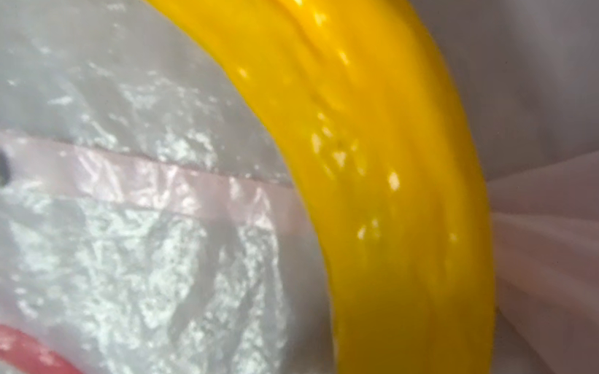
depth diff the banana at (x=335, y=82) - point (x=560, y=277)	-3 centimetres
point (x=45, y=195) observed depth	10 centimetres
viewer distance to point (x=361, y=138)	7 centimetres
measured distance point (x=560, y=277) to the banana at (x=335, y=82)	7 centimetres
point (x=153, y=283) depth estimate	10 centimetres
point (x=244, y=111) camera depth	9 centimetres
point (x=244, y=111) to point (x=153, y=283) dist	4 centimetres
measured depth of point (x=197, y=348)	11 centimetres
